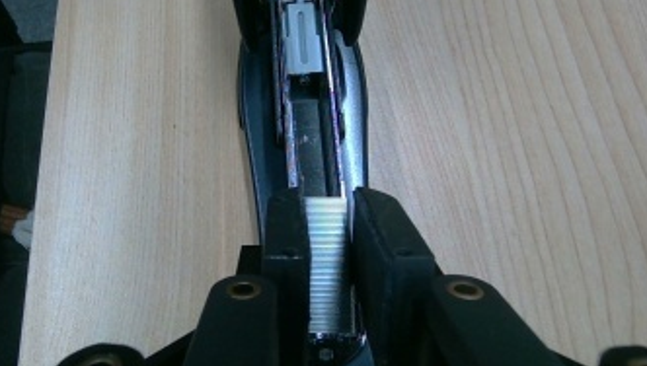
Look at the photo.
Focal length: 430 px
The z-distance from the camera to the point at (495, 329) is 6 centimetres.
The segment joining the point at (14, 10) and the point at (67, 226) has a length of 112 centimetres.
Of the point at (67, 226) and the point at (227, 90), the one sitting further away is the point at (227, 90).
The camera depth at the point at (482, 158) is 18 centimetres.
Between the point at (188, 139) and the point at (14, 10), the one that comes first in depth is the point at (188, 139).
Going straight from the point at (482, 158) to the point at (227, 90) covers 11 centimetres.
The point at (601, 166) and the point at (495, 329) sit about 15 centimetres from each other.
The z-distance from the camera to the point at (601, 166) is 18 centimetres.
